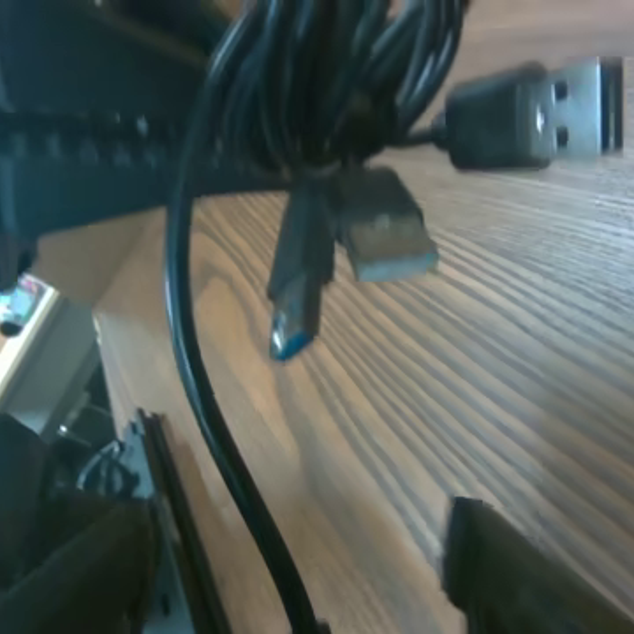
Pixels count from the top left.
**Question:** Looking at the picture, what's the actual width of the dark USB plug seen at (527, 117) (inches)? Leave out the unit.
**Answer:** 0.5

